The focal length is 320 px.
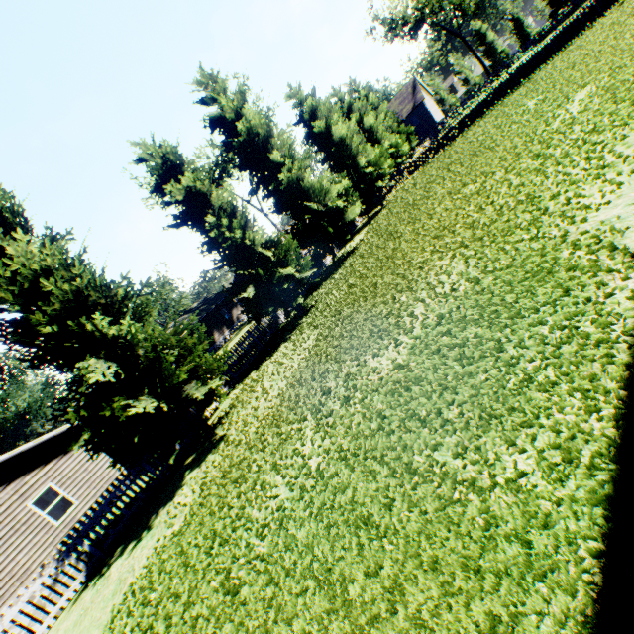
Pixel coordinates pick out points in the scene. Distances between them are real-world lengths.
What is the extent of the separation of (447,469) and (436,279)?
478 cm

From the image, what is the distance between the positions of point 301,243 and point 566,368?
19.5m

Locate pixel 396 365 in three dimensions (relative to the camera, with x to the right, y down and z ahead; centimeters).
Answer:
(143, 86, 568)

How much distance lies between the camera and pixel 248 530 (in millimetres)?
5195

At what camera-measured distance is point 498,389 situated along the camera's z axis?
3629 mm

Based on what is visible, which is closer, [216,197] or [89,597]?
[89,597]

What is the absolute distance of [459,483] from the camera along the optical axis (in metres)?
3.16

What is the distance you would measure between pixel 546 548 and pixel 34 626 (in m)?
12.1

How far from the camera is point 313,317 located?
1378 cm

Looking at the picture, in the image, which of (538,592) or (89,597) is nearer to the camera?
(538,592)

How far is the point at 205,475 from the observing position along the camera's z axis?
27.3 ft

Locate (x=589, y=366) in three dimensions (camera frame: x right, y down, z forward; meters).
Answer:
(2.66, 0.48, 3.09)

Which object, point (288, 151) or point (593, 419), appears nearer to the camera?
point (593, 419)

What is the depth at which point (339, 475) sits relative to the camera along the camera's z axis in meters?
4.51

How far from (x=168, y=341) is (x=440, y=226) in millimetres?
9361

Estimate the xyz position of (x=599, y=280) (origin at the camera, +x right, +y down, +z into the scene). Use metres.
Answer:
(3.34, -0.43, 3.74)

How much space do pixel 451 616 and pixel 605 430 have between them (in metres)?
1.92

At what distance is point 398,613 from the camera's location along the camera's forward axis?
262 centimetres

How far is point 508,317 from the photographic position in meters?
4.51

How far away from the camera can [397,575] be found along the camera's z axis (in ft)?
9.46

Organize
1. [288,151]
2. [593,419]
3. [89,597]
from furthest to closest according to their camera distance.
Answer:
[288,151], [89,597], [593,419]

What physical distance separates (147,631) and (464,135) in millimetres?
30900

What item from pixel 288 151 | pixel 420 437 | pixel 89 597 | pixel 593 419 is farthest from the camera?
pixel 288 151
